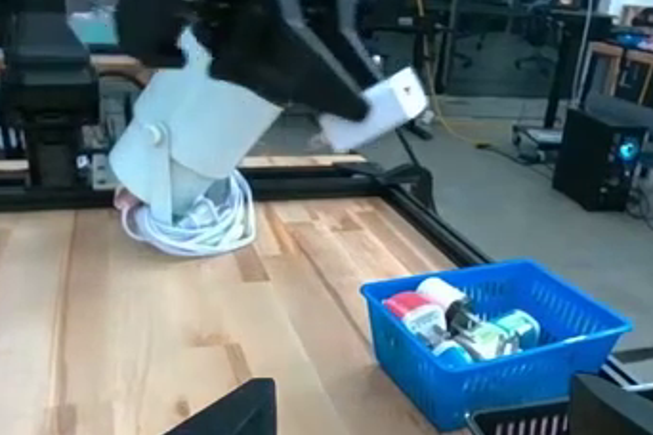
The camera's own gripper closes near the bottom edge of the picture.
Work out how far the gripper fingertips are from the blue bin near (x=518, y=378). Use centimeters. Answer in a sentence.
Distance is 28.2 centimeters.

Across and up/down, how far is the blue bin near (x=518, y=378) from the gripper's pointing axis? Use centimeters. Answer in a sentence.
It's 7.5 centimeters to the right and 11.8 centimeters down in the gripper's frame.

